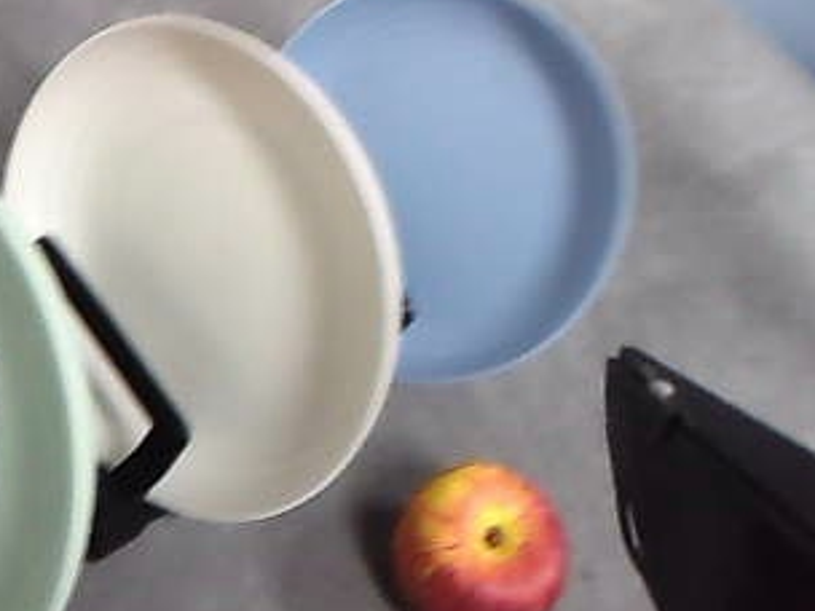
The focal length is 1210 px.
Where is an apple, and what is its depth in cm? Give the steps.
Pixel: (481, 537)
Opposite edges: (400, 595), (556, 517)
Apparent size = sqrt((556 - 400)**2 + (595 - 517)**2) = 174 px
True size ~ 7.5 cm
Distance = focal length * true size / apparent size = 1210 * 7.5 / 174 = 52.2 cm
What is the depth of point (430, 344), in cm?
58.1
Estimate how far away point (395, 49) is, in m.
0.60
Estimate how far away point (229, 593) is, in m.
0.52
